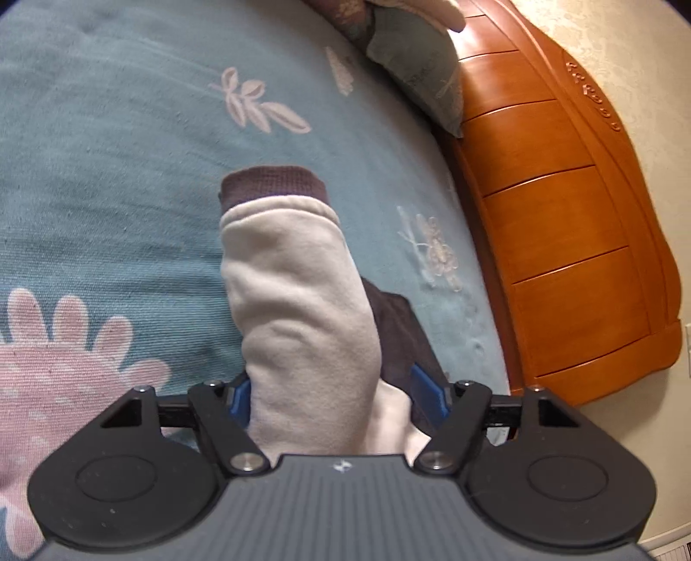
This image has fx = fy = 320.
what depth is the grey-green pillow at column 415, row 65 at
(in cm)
61.9 cm.
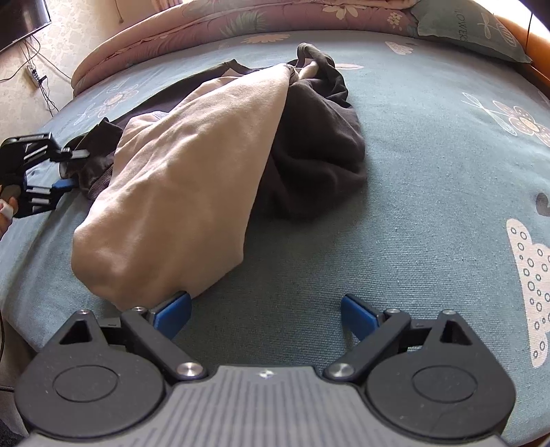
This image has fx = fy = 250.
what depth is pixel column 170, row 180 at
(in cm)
14.7 cm.
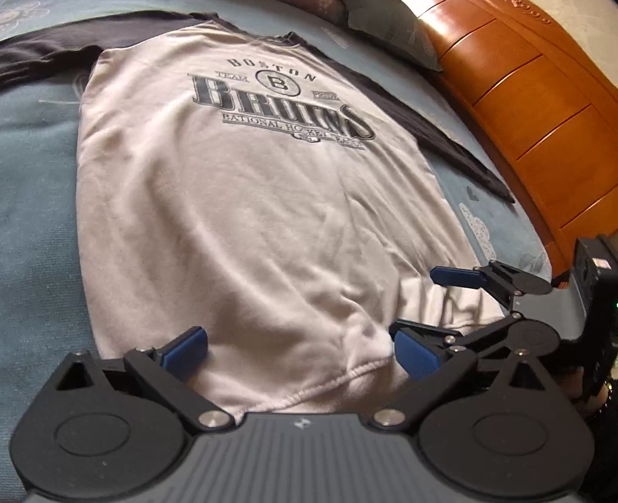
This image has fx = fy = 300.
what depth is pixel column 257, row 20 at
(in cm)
45.7 cm.
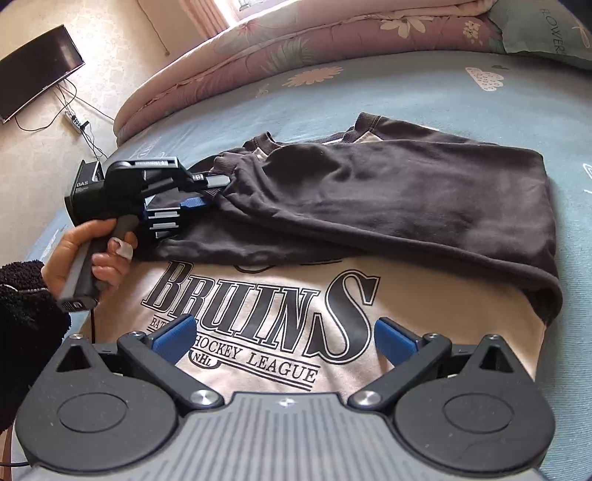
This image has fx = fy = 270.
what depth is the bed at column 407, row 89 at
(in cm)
35.7 cm.
